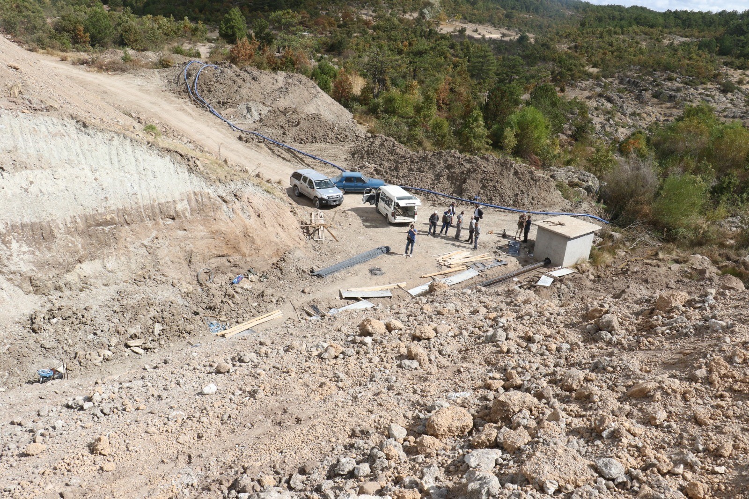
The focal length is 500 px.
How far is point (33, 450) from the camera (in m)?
8.359
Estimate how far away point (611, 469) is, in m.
6.465
